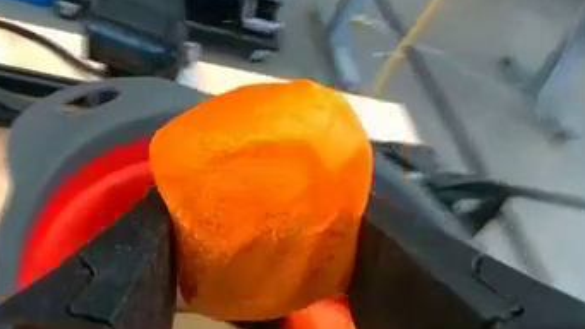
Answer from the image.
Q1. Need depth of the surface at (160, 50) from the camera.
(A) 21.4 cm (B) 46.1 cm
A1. B

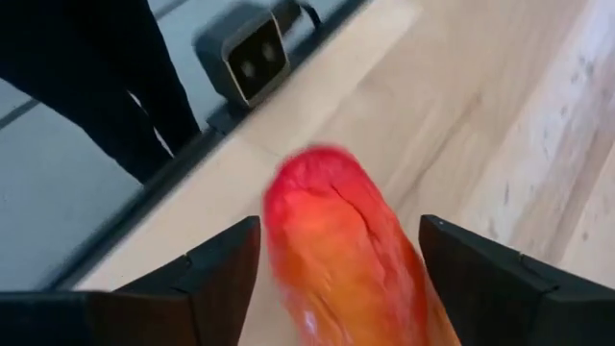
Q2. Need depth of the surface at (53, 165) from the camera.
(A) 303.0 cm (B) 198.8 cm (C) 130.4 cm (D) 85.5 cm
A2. C

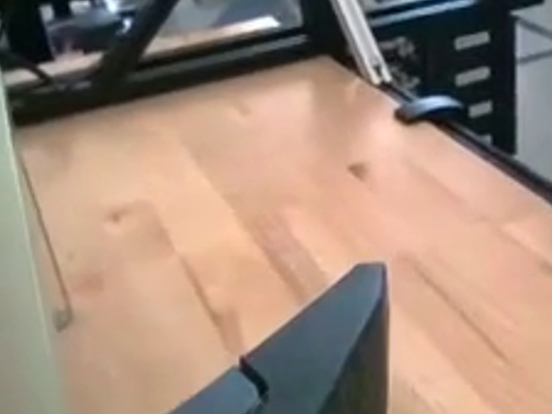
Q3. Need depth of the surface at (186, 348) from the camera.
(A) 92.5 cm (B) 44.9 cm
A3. B

